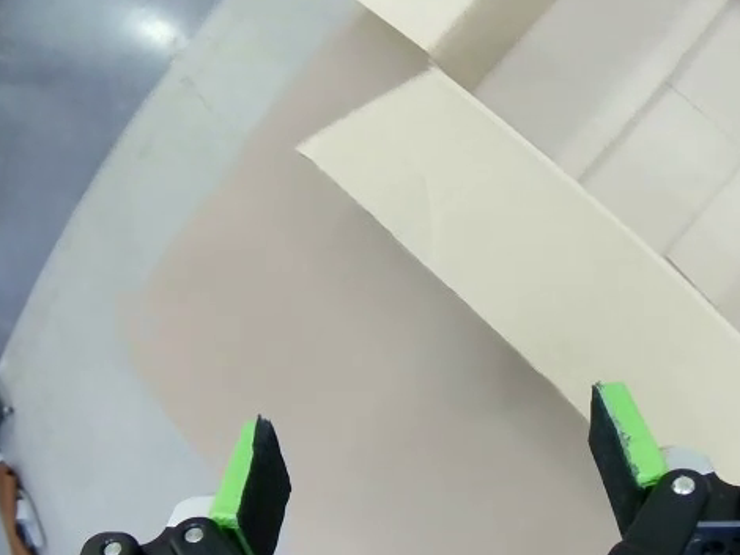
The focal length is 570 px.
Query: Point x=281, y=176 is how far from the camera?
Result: 55.9 cm
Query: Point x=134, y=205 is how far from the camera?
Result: 182.4 cm
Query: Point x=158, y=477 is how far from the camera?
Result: 179.4 cm
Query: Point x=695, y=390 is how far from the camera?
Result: 29.3 cm
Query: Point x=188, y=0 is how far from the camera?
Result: 176.0 cm
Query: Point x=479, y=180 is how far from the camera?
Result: 34.5 cm
